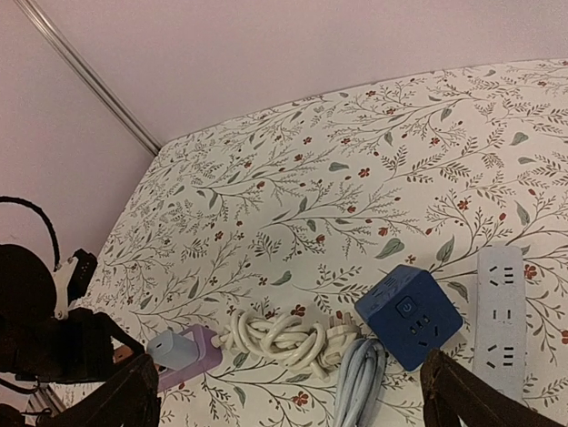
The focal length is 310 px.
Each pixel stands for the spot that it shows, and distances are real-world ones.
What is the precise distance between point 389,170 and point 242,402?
0.330 m

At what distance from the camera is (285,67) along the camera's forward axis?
557 millimetres

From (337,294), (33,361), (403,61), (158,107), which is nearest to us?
(33,361)

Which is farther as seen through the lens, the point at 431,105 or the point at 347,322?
the point at 431,105

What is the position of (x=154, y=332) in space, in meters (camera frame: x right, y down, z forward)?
(-0.193, 0.177, 0.412)

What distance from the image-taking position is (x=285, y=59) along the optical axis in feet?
1.775

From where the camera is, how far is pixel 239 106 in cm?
67.4

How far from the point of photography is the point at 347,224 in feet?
1.207

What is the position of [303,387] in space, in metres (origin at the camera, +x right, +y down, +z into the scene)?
(0.019, 0.170, 0.272)

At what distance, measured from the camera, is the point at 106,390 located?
6.7 cm

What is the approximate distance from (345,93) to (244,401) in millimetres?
523

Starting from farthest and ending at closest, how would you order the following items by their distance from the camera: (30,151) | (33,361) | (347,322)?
1. (30,151)
2. (347,322)
3. (33,361)

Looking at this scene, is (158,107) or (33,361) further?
(158,107)

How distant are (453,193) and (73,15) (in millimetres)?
855

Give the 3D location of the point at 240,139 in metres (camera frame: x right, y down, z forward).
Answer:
(-0.090, -0.152, 0.625)

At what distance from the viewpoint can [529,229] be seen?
0.807 ft

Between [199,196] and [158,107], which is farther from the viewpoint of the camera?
[158,107]

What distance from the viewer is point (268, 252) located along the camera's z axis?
0.402 metres

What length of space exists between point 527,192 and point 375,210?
184mm

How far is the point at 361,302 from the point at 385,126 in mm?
295

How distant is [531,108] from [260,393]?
0.500m

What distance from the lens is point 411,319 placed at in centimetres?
20.2

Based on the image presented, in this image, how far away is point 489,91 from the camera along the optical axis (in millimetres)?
377
